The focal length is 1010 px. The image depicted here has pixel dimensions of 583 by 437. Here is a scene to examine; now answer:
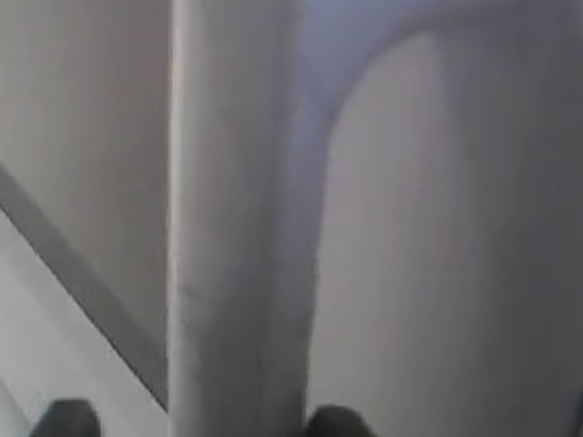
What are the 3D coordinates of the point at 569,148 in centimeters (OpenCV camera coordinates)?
(2.6, -0.7, 9.8)

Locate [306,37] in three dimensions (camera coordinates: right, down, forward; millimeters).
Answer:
(1, -15, 84)

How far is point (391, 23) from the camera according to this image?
3.48 inches

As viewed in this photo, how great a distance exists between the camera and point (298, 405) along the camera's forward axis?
10.9 cm

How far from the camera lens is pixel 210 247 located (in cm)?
9.6

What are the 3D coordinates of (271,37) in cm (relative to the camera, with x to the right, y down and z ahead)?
(-0.2, -1.5, 8.4)

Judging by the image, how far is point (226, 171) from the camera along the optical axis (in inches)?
3.62

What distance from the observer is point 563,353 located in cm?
10.5

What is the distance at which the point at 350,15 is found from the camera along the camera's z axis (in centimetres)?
8.5

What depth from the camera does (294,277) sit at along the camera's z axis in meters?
0.099

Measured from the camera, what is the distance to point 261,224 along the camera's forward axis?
0.307ft

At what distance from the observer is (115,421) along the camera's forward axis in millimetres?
246

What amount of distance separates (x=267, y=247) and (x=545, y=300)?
30 millimetres
